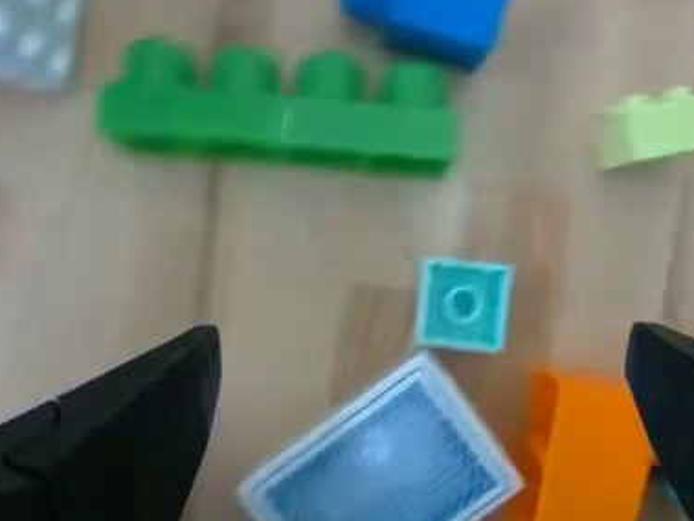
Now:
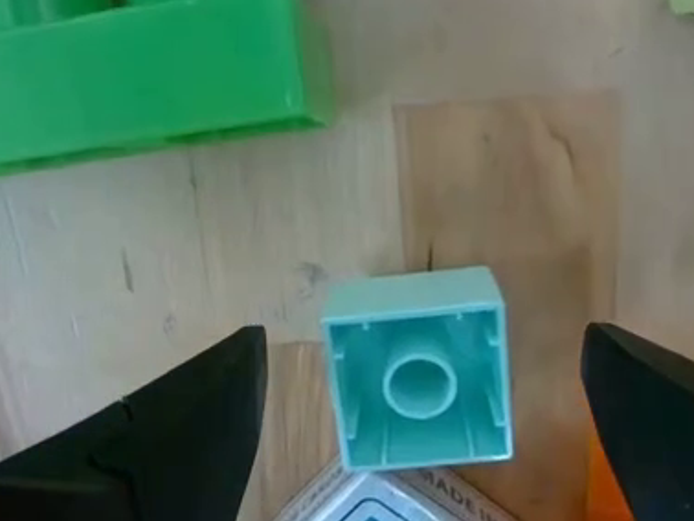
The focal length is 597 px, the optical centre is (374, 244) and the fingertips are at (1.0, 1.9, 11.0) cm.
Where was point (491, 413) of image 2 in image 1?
[493, 329]
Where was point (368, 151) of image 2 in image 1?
[456, 197]
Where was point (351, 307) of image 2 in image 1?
[438, 259]
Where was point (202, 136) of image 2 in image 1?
[389, 168]
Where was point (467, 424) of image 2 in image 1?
[479, 333]
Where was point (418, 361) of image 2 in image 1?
[462, 295]
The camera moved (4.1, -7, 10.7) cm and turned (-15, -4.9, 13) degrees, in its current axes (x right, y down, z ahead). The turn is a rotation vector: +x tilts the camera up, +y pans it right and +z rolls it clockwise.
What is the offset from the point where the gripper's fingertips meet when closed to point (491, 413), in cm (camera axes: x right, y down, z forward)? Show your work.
Same point in image 1: (493, 329)
Lens distortion: small
Without the rotation = (493, 329) rotated by (15, 4.9, -13) degrees = (546, 137)
Disparity in y = 137 - 413 = -276 px
Pixels from centre = 137 - 244 = -107 px
Depth = (focal length * move down - pixels from centre * move ahead) / disparity = (597 * (-7) - (-107) * 10.7) / (-276) = (-4179 - (-1144.9)) / (-276) = -3034.1 / (-276) = 11.0 cm
Right of the camera = (x - centre x) * depth / focal length = (491 - 374) * 11.0 / 597 = 2.2 cm
Down from the camera = (y - centre y) * depth / focal length = (413 - 244) * 11.0 / 597 = 3.1 cm
From the fingertips = (right, down, depth) - fingertips = (2.2, 3.1, 11.0) - (1.0, 1.9, 11.0) = (1.2, 1.2, 0.0) cm
Between the fingers? maybe
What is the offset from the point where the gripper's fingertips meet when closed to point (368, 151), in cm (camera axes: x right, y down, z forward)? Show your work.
Same point in image 1: (456, 197)
Lens distortion: small
Without the rotation = (456, 197) rotated by (15, 4.9, -13) degrees = (483, 7)
Disparity in y = 7 - 151 = -144 px
Pixels from centre = 7 - 244 = -237 px
Depth = (focal length * move down - pixels from centre * move ahead) / disparity = (597 * (-7) - (-237) * 10.7) / (-144) = (-4179 - (-2535.9)) / (-144) = -1643.1 / (-144) = 11.4 cm
Right of the camera = (x - centre x) * depth / focal length = (368 - 374) * 11.4 / 597 = -0.1 cm
Down from the camera = (y - centre y) * depth / focal length = (151 - 244) * 11.4 / 597 = -1.8 cm
From the fingertips = (right, down, depth) - fingertips = (-0.1, -1.8, 11.4) - (1.0, 1.9, 11.0) = (-1.1, -3.7, 0.4) cm
Between the fingers? no
